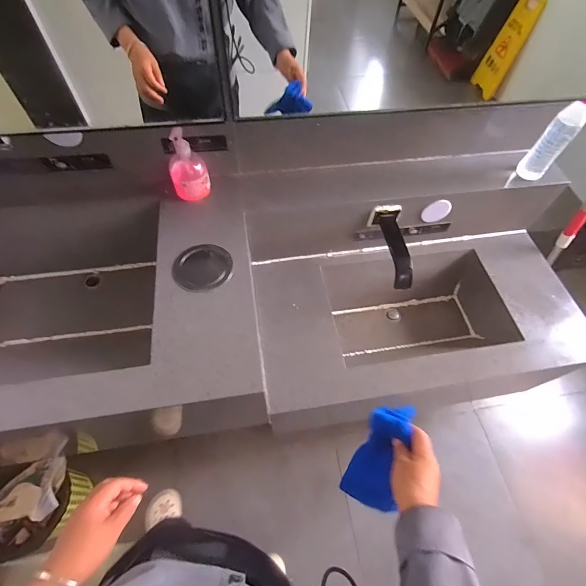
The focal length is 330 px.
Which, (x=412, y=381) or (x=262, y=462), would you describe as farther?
(x=262, y=462)

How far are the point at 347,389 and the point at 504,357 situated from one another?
16.28 inches

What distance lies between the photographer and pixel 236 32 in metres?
1.021

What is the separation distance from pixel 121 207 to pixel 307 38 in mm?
1293

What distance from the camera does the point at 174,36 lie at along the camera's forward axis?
3.007 feet

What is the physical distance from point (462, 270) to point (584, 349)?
363mm

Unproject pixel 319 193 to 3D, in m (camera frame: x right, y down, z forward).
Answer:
(0.076, -0.279, 0.939)

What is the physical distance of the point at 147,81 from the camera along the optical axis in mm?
926

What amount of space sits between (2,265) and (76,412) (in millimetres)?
542

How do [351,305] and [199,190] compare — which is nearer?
[199,190]

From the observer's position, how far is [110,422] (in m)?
1.136

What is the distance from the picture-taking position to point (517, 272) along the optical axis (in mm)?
977

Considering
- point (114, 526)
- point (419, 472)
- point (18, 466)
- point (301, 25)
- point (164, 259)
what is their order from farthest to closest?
point (301, 25)
point (18, 466)
point (164, 259)
point (419, 472)
point (114, 526)

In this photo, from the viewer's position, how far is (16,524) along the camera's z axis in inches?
37.55

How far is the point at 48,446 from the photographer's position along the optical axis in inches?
39.87

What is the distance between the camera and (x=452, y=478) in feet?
4.315

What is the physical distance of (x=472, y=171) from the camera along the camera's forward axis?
3.056ft

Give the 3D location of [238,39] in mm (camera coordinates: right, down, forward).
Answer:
(-168, -785, 1037)

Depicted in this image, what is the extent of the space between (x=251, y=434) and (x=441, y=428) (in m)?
0.786

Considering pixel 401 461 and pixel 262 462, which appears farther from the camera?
pixel 262 462

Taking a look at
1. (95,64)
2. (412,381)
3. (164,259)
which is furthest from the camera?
(95,64)

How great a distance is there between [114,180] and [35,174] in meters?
0.251

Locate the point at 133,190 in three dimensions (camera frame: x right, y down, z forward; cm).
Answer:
(-52.8, -33.9, 110.5)
